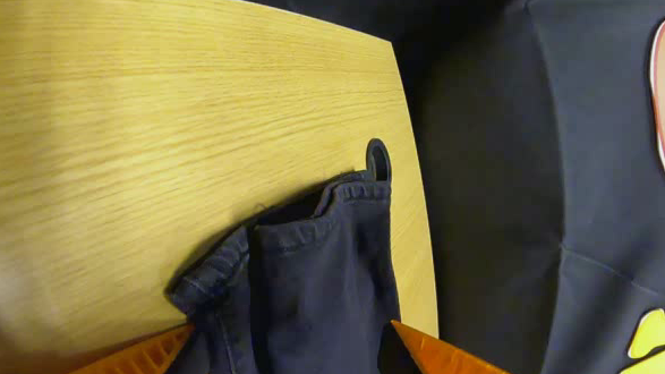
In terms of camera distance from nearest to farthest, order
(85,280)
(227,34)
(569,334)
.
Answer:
1. (85,280)
2. (227,34)
3. (569,334)

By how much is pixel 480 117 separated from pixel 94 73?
1.379 feet

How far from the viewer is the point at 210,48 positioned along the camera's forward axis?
0.160m

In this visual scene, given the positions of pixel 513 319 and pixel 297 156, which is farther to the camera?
pixel 513 319

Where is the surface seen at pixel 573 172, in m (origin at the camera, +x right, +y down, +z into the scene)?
(0.301, -0.019, 0.378)

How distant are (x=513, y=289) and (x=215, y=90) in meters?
0.485

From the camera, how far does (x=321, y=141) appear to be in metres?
0.247

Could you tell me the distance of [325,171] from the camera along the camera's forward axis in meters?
0.247

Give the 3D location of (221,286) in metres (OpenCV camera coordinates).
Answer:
(-0.045, 0.046, 0.138)

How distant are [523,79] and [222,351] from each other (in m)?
0.434

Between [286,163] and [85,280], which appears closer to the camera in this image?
[85,280]

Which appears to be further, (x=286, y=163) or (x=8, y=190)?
(x=286, y=163)

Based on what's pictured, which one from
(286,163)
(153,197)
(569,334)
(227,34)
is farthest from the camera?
(569,334)

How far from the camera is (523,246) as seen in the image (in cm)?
43.4

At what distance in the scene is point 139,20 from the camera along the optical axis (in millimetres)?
123

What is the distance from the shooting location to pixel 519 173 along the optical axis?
1.357 feet

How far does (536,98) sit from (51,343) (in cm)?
48.3

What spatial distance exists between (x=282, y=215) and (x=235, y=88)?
0.257ft

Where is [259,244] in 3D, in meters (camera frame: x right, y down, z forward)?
(-0.031, 0.028, 0.152)

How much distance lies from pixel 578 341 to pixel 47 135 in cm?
64.7

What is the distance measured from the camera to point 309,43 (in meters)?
0.249

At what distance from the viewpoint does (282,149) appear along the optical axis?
0.205 m

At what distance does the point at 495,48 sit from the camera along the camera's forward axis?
1.258 feet
